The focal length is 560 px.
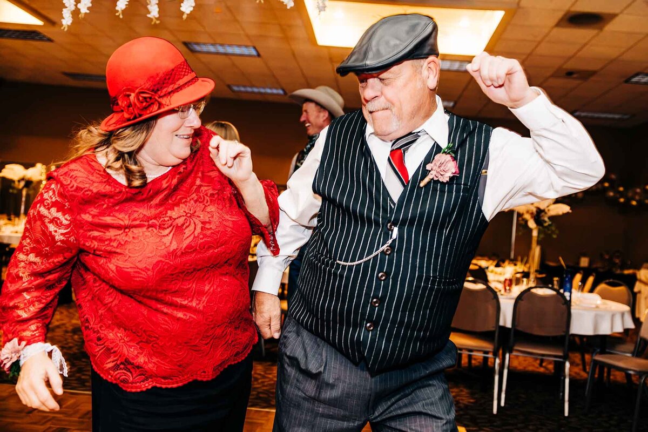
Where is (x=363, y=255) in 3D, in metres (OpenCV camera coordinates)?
(0.10, 0.10, 1.49)

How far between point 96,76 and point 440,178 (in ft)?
34.5

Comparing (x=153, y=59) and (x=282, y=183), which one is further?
(x=282, y=183)

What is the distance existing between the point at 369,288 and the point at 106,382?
2.45 feet

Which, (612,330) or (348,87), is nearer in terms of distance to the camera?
(612,330)

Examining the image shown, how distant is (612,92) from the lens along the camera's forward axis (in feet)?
28.6

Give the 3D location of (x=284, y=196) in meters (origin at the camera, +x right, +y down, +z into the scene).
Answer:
(-0.13, -0.06, 1.84)

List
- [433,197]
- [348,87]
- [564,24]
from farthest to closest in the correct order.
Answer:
[348,87] → [564,24] → [433,197]

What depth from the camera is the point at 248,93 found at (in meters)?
11.0

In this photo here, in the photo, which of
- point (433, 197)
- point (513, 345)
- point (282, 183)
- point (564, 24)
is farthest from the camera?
point (282, 183)

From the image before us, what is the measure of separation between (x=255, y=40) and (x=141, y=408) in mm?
6454

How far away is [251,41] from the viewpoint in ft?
24.1

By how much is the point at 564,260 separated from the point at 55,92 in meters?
11.2

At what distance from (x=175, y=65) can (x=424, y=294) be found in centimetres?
91

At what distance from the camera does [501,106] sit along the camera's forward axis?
1038cm

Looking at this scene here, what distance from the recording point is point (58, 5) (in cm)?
664

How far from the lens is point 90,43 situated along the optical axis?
8094 mm

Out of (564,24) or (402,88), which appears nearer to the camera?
(402,88)

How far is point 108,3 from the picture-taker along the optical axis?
633cm

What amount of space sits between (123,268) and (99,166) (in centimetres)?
28

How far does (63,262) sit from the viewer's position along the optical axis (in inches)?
58.1

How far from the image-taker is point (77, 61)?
369 inches

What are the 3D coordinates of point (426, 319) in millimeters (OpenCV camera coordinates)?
(273, 275, 1500)
